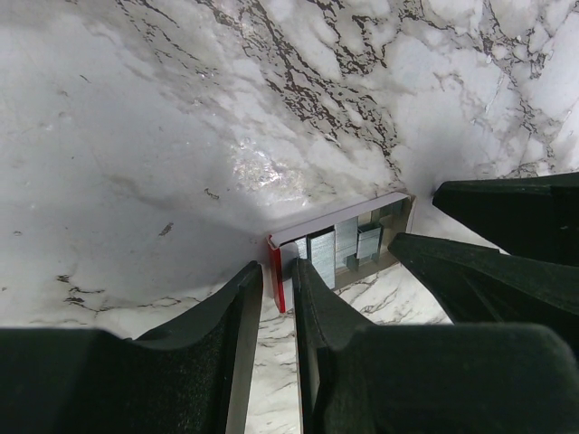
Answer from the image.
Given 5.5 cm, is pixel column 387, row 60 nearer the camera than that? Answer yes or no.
No
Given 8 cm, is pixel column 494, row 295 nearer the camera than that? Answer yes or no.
No
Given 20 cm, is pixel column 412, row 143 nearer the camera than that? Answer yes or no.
Yes
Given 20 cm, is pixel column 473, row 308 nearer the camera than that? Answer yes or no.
Yes
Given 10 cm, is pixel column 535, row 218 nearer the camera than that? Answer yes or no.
No
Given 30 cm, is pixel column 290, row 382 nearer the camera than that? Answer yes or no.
Yes
